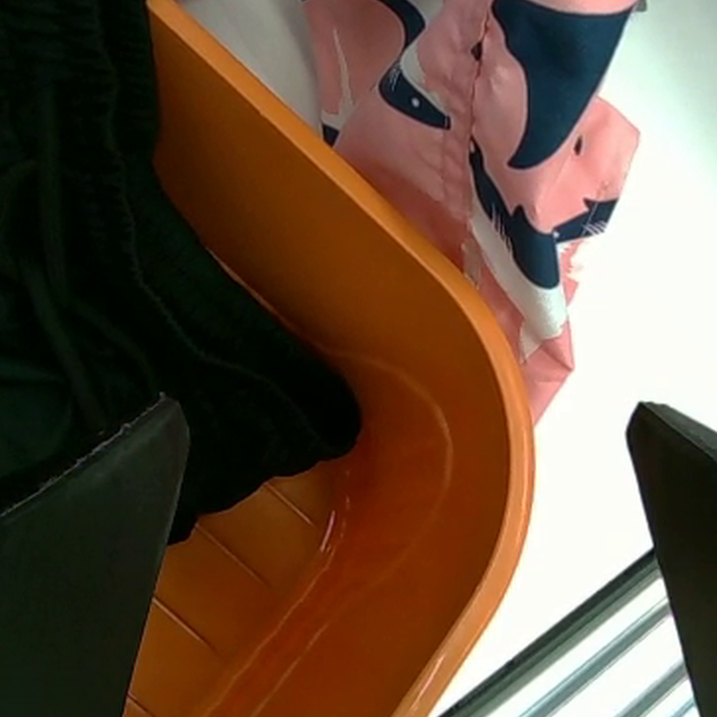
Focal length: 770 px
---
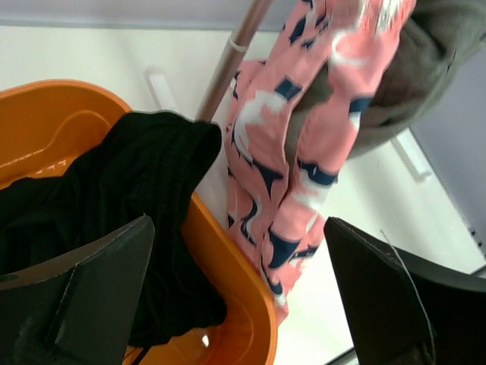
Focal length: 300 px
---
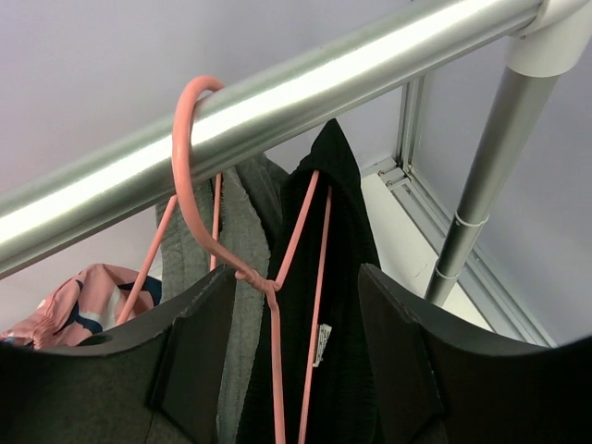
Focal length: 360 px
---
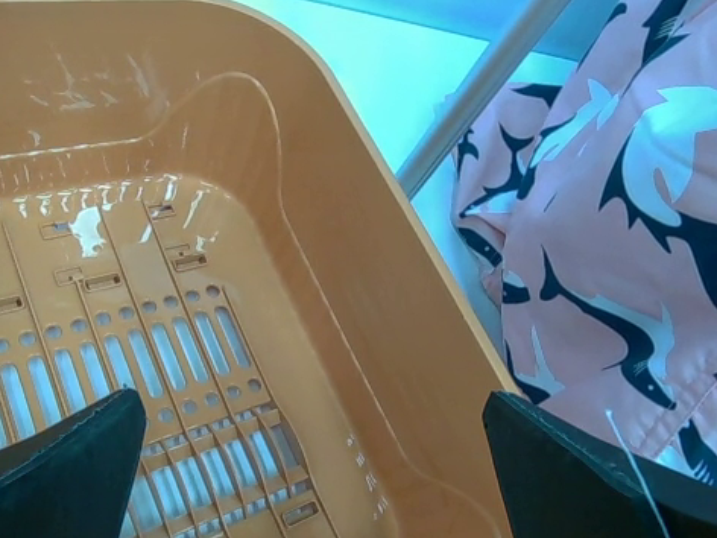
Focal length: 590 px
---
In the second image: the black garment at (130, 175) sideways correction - 121 mm to the left
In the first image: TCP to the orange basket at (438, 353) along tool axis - 68 mm
